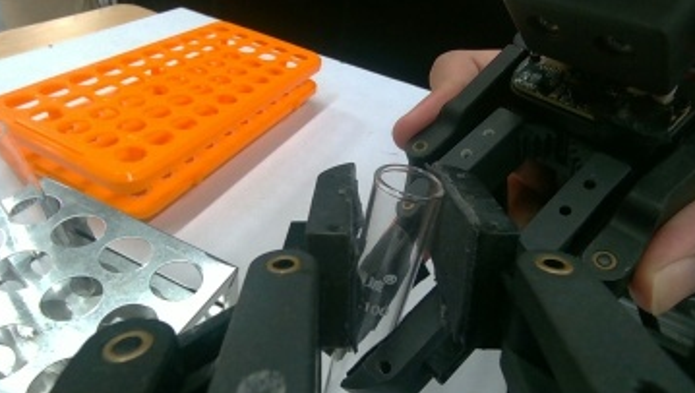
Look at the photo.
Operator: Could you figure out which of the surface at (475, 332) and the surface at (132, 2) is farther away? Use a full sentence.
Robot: Measured from the camera, the farther of the surface at (475, 332) and the surface at (132, 2) is the surface at (132, 2).
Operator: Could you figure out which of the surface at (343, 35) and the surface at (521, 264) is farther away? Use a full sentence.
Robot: Measured from the camera, the farther of the surface at (343, 35) and the surface at (521, 264) is the surface at (343, 35).
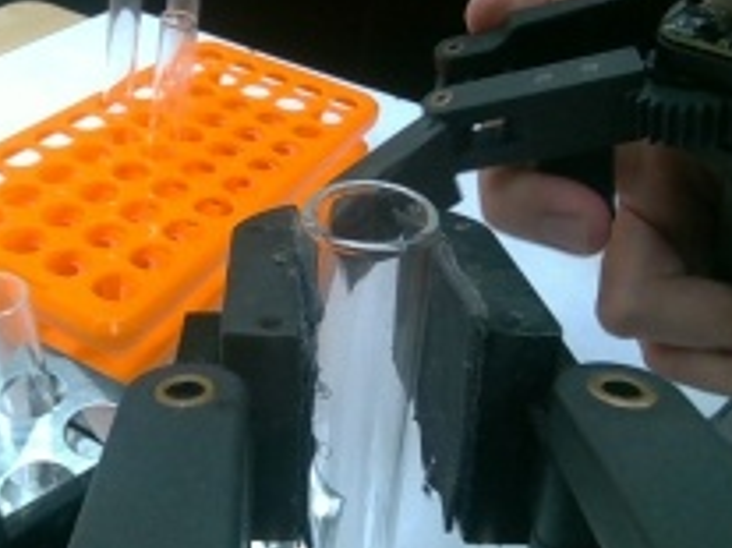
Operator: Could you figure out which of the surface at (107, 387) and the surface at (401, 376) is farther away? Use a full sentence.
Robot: Measured from the camera, the farther of the surface at (107, 387) and the surface at (401, 376) is the surface at (107, 387).
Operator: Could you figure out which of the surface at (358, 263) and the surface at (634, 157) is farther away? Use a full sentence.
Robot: Measured from the camera, the farther of the surface at (358, 263) and the surface at (634, 157) is the surface at (634, 157).
